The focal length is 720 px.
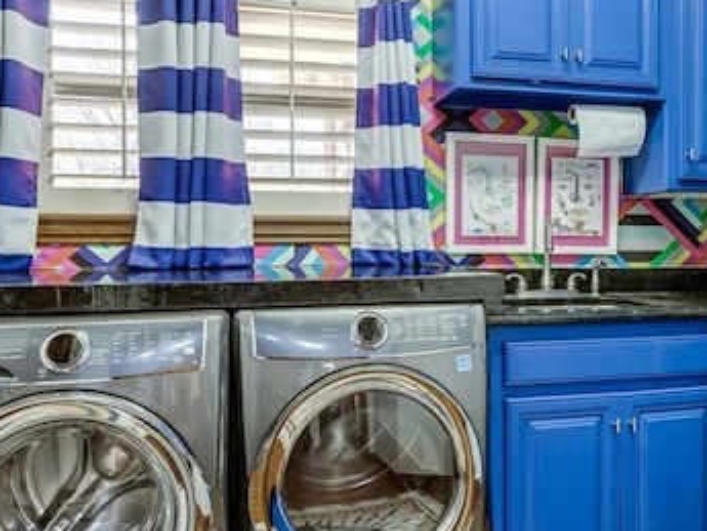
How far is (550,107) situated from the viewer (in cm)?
261

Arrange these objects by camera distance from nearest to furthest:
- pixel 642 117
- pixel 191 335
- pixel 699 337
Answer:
pixel 191 335 < pixel 699 337 < pixel 642 117

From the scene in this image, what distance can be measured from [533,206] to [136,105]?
146 centimetres

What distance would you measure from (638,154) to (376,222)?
1028 mm

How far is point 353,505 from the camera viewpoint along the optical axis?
189 cm

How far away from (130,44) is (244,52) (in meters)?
0.37

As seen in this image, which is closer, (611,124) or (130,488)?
(130,488)

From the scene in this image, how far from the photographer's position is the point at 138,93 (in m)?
2.42

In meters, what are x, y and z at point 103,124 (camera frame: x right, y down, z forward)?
(-0.82, -0.47, 2.48)

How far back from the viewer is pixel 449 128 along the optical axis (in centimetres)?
265

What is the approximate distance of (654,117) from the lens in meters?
2.52

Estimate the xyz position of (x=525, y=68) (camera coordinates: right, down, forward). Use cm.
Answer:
(58, -66, 235)

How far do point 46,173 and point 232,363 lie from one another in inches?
44.3

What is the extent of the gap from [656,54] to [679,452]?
1351 mm

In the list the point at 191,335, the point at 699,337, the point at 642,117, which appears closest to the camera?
the point at 191,335

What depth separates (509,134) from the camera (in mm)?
2677

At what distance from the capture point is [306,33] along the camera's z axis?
257cm

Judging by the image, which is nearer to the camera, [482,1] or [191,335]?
[191,335]

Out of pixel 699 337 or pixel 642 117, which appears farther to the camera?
pixel 642 117

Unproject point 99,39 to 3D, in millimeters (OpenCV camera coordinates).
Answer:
(-827, -747, 2466)

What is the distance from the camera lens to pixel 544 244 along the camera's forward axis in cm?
270

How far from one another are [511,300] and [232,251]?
0.94 metres

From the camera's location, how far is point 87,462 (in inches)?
71.7
